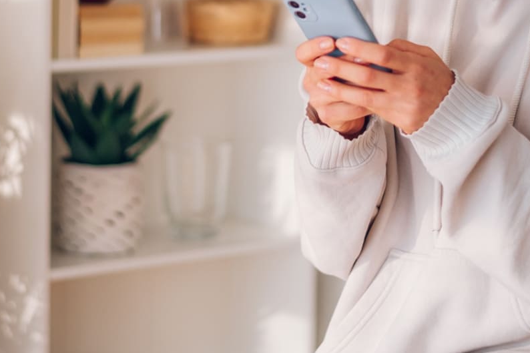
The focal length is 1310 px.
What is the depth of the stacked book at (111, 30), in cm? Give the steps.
Edge pixels: (78, 30), (145, 30)
Actual span ≈ 14.3 cm
Span in the image = 145 - 78 = 67 px
Depth = focal length × actual span / span in the image = 1310 × 14.3 / 67 = 279.6 cm
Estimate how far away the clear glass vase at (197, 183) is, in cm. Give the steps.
Edge pixels: (197, 137), (197, 240)
Actual span ≈ 23.3 cm
Span in the image = 240 - 137 = 103 px
Depth = focal length × actual span / span in the image = 1310 × 23.3 / 103 = 296.3 cm
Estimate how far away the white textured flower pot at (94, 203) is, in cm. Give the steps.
Edge pixels: (99, 165), (99, 255)
Actual span ≈ 19.7 cm
Span in the image = 255 - 165 = 90 px
Depth = focal length × actual span / span in the image = 1310 × 19.7 / 90 = 286.7 cm
